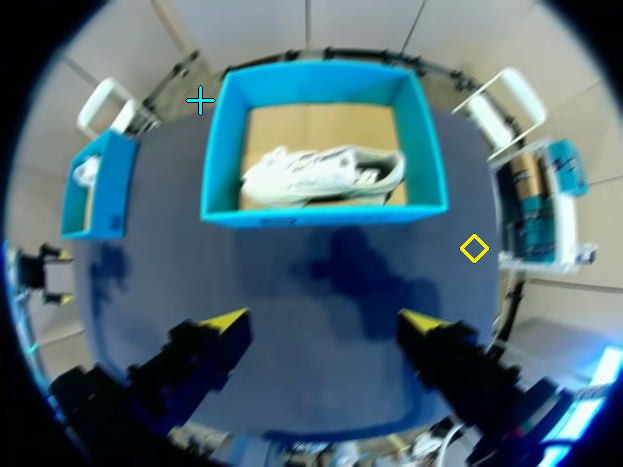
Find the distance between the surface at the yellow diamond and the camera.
Looks like 42.0cm.

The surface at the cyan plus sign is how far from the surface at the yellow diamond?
199.2cm

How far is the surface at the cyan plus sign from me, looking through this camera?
Estimated at 117.6cm.

